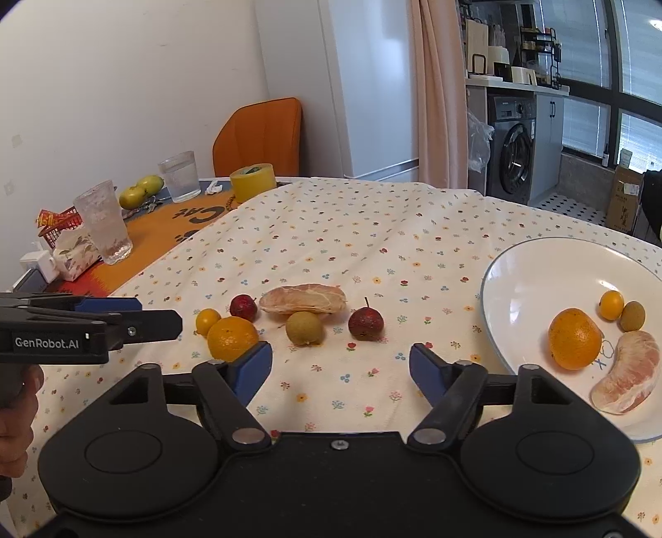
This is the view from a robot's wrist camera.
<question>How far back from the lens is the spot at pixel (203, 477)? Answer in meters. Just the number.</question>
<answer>0.042</answer>
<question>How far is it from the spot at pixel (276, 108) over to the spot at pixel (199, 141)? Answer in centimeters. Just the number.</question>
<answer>37.2</answer>
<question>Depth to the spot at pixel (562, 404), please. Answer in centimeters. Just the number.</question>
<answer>6.3</answer>
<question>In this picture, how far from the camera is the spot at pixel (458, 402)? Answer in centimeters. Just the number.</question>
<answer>6.9</answer>
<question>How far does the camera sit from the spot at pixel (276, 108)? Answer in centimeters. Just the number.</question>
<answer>103.2</answer>
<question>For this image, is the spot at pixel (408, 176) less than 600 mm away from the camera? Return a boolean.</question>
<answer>false</answer>
